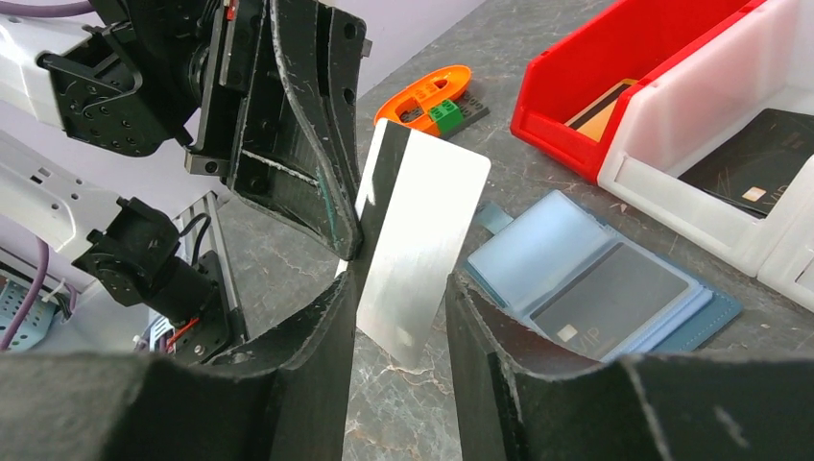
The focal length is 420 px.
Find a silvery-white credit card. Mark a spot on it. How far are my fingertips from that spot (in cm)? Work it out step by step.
Where the fingertips would meet: at (400, 278), depth: about 15.0 cm
Silvery-white credit card: at (425, 175), depth: about 14.9 cm
Forward = object depth - fingertip depth = 14.9 - 15.0 = -0.1 cm
Right of the fingertips: about 0.9 cm
Down from the fingertips: about -3.7 cm
Distance = sqrt(forward^2 + right^2 + down^2) = sqrt((-0.1)^2 + 0.9^2 + (-3.7)^2) = 3.8 cm
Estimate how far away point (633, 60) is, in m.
0.40
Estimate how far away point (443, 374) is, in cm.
30.3
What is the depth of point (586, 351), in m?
0.26
